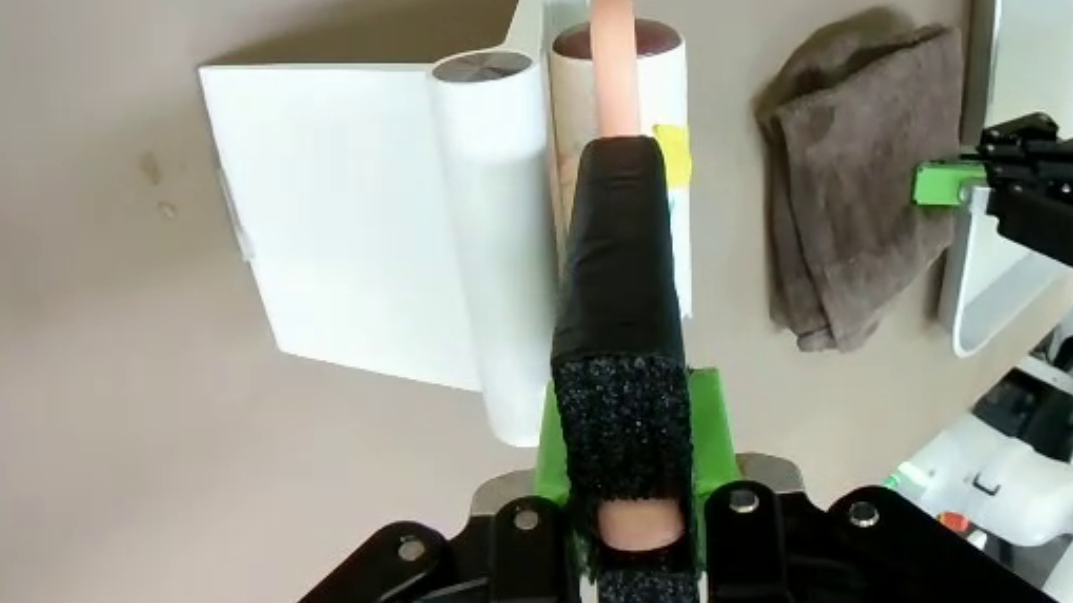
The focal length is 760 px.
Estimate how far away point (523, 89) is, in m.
0.161
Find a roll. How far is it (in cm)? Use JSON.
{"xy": [488, 95], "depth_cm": 15.7}
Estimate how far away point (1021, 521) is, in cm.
77.0
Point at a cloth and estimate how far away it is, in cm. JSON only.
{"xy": [859, 106], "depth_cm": 35.6}
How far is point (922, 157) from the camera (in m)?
0.393
